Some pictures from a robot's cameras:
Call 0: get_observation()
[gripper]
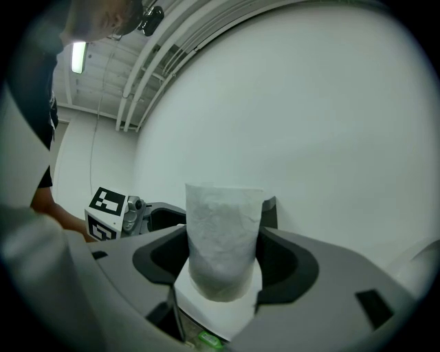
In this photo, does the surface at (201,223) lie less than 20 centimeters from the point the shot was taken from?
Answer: yep
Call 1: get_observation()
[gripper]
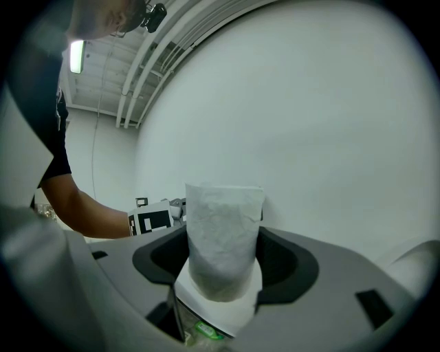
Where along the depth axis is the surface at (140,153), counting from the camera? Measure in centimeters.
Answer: 134.7 centimeters
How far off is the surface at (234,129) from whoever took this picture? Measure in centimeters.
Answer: 34.6 centimeters
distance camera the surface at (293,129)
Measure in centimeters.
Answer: 22.8 centimeters
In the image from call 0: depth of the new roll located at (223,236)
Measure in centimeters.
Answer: 8.2 centimeters
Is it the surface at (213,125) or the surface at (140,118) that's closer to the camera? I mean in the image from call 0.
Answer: the surface at (213,125)
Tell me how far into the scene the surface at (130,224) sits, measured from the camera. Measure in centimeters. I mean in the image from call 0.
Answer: 13.4 centimeters
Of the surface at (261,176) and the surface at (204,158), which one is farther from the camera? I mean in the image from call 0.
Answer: the surface at (204,158)
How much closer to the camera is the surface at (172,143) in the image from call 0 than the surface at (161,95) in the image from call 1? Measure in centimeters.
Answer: 45.6 centimeters
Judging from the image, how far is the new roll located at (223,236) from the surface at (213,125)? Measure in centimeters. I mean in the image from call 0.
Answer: 43.1 centimeters
